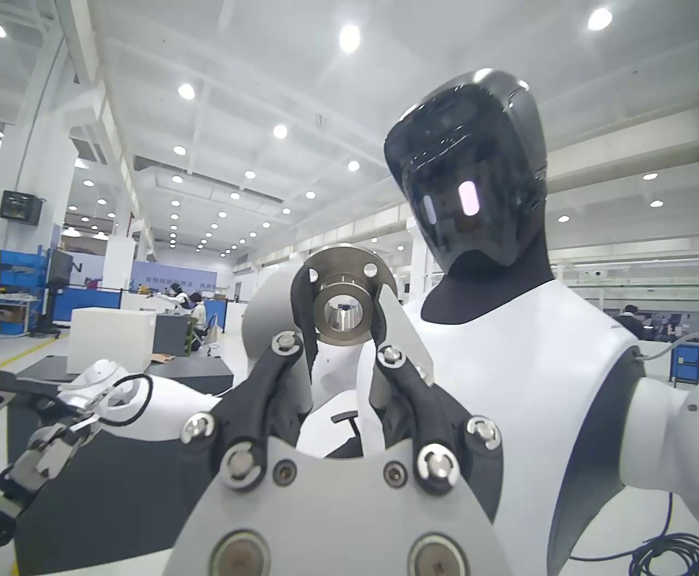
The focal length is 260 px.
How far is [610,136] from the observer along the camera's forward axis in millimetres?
3363

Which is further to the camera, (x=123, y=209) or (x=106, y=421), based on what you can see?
(x=123, y=209)

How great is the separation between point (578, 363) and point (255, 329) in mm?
256

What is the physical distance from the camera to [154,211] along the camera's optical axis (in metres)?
6.967

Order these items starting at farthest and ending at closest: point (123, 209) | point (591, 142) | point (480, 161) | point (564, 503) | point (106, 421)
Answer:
point (123, 209)
point (591, 142)
point (106, 421)
point (480, 161)
point (564, 503)

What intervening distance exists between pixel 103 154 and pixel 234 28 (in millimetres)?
3884

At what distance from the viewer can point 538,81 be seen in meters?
3.179

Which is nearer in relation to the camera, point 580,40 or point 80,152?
point 580,40

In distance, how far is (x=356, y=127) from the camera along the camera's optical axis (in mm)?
4437

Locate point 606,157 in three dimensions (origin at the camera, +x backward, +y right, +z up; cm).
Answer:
(-336.9, 375.7, 190.6)

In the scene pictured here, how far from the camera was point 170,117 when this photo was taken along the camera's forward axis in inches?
182.12

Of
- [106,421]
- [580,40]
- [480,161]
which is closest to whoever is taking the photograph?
[480,161]

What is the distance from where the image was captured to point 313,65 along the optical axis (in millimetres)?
3478

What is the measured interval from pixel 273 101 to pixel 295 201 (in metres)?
3.033

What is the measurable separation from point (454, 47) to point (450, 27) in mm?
263

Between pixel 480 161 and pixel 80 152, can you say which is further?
pixel 80 152

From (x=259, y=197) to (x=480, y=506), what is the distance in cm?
791.3

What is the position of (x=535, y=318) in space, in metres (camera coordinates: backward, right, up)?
(-0.246, 0.188, -0.026)

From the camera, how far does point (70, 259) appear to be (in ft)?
17.148

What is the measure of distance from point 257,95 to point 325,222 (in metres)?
4.053

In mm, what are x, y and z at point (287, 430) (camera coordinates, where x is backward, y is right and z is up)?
(-84, -17, -45)

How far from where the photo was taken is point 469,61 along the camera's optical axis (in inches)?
124.20

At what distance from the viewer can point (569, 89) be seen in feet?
10.388
